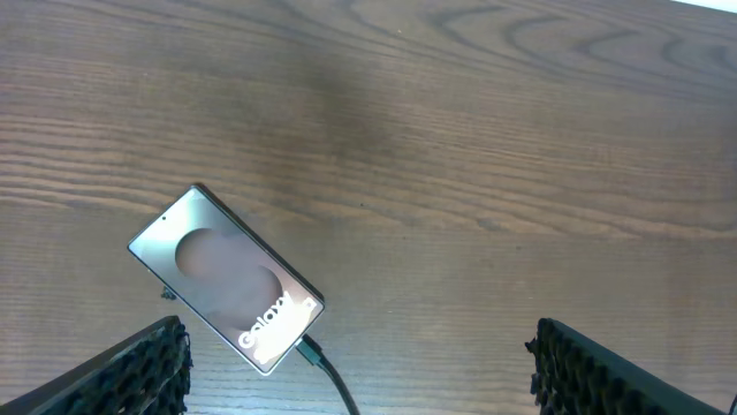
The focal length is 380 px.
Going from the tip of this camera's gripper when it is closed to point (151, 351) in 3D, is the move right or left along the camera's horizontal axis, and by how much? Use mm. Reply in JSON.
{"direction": "left", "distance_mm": 48}

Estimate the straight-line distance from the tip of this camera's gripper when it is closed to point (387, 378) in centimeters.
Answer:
28.0

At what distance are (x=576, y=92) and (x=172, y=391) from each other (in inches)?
20.44

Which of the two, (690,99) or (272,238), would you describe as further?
(690,99)

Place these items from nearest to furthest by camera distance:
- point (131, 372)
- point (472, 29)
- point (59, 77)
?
point (131, 372) < point (59, 77) < point (472, 29)

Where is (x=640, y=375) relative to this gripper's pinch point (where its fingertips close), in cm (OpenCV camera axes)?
(5.1, -0.3, -2.7)

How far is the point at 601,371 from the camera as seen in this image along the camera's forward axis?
0.074 meters

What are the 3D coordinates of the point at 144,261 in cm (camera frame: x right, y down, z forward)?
(-19.4, 4.5, 31.8)

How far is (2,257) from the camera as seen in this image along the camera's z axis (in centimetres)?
30.5

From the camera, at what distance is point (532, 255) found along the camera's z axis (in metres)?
0.404

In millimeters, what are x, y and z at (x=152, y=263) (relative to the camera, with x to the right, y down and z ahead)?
(-188, 47, 318)

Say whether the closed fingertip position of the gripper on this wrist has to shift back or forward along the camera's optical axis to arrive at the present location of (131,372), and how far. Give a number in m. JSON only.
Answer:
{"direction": "back", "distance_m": 0.020}

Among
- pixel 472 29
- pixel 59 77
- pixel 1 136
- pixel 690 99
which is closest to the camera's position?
pixel 1 136

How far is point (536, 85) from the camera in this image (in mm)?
455

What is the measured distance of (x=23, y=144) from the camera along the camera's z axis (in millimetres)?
328

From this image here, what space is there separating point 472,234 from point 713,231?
0.326 meters

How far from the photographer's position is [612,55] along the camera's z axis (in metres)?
0.493

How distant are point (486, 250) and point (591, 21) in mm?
360

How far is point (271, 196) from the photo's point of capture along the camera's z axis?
1.187 feet

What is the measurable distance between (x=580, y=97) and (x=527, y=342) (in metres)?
0.308

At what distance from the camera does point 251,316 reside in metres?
0.326

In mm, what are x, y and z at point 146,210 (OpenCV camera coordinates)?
(-203, 2, 336)

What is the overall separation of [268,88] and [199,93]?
0.221 ft

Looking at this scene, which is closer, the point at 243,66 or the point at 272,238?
the point at 272,238

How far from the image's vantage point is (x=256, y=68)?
38.8 centimetres

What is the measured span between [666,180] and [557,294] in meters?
0.221

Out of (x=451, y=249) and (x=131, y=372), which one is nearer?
(x=131, y=372)
